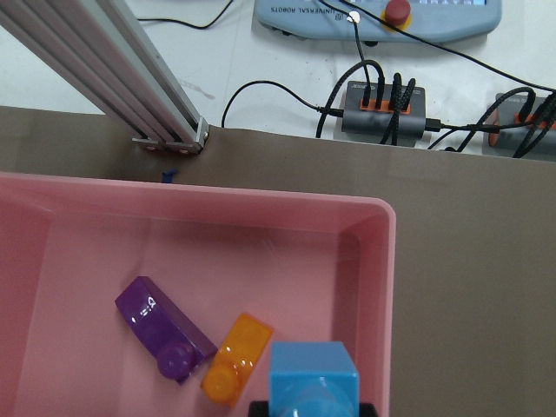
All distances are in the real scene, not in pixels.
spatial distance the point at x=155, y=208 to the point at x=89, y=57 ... 14.0 cm
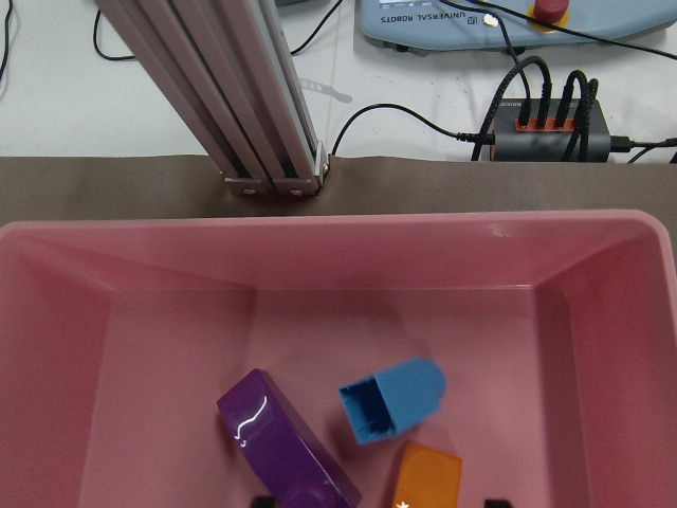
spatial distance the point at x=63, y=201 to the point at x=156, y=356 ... 14.8 cm
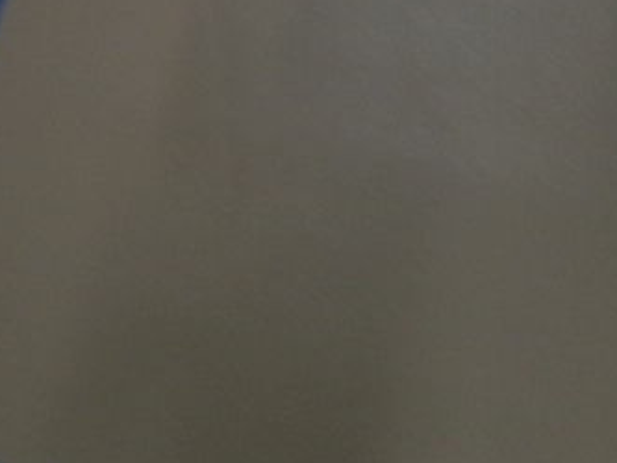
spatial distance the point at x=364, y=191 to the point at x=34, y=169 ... 13.8 cm
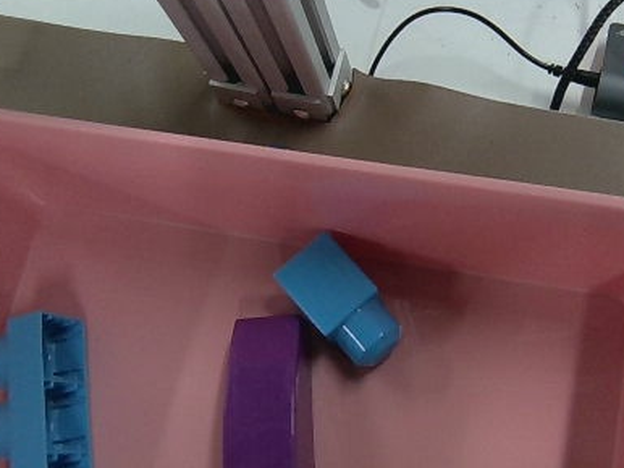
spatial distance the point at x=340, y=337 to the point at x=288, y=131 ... 11.9 cm
